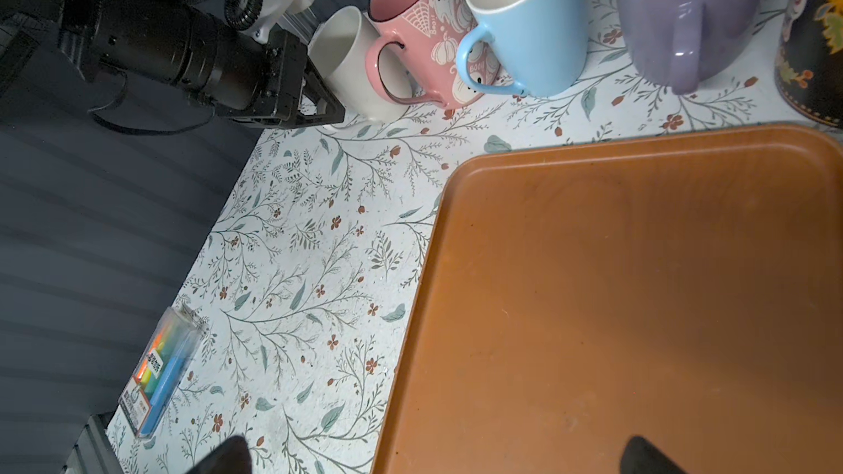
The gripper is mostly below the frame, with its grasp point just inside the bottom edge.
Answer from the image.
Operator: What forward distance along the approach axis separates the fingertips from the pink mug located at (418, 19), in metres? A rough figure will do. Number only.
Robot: 0.29
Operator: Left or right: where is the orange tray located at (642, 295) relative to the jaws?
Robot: right
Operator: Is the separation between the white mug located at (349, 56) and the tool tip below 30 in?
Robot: Yes.
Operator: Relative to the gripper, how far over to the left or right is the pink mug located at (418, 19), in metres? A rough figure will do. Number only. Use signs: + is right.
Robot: -0.01
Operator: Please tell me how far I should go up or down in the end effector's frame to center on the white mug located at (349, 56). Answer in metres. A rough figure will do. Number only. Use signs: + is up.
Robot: 0.08
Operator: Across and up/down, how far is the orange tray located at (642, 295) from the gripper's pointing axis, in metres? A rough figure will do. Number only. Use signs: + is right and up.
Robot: [0.14, -0.05]
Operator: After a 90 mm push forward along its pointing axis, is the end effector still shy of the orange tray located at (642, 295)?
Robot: Yes.
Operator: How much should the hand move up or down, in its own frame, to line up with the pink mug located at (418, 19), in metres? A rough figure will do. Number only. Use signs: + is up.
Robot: 0.11
